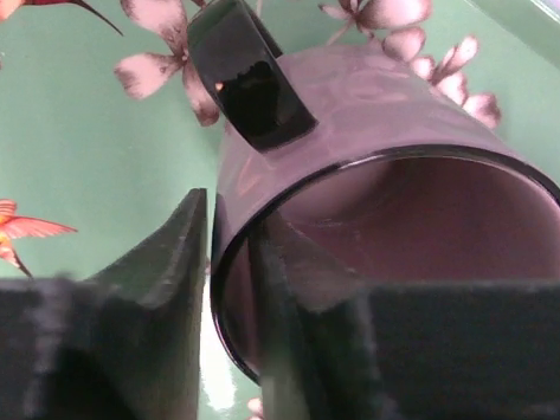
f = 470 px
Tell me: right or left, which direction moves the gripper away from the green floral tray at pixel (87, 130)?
right

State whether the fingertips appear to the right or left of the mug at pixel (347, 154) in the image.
left

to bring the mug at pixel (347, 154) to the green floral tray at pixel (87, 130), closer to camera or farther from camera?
farther

